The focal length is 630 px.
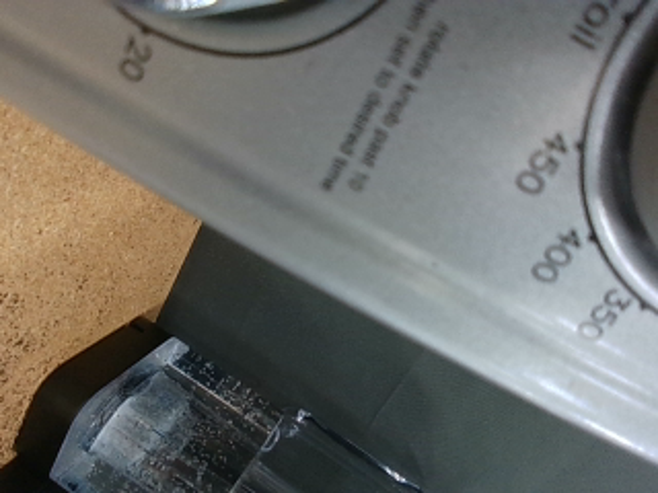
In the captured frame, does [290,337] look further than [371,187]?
Yes

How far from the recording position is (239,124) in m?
0.064

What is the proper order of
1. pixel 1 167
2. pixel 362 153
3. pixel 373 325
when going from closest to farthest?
pixel 362 153 → pixel 1 167 → pixel 373 325

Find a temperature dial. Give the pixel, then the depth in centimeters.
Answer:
(628,144), 5.8 centimeters

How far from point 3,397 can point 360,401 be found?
247 millimetres

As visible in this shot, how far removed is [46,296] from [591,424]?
31.7cm

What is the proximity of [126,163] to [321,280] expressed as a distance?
2.5 cm

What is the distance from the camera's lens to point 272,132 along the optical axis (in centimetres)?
6.4

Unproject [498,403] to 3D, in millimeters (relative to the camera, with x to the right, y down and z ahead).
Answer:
(113, 113, 446)

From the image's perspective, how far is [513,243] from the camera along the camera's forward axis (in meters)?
0.063

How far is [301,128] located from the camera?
0.207 feet

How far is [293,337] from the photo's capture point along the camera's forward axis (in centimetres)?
48.8

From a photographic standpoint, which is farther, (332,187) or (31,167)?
(31,167)

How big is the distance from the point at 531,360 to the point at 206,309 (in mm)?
458

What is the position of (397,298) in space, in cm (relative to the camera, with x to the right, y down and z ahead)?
(0.6, 0.6, 6.8)

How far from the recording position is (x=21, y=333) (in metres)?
0.331

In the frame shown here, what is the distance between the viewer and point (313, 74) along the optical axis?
61mm

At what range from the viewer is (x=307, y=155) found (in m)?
0.064
